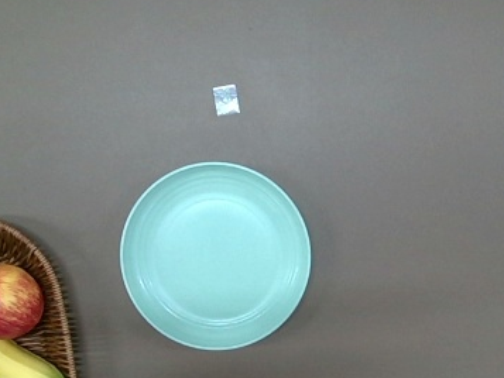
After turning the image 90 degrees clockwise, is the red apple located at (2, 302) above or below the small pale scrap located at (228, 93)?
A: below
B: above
B
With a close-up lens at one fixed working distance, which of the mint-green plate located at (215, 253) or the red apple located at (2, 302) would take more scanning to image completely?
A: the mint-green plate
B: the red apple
A
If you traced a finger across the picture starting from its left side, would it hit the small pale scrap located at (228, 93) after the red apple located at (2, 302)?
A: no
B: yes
B
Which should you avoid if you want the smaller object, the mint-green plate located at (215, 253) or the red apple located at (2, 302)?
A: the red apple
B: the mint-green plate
B
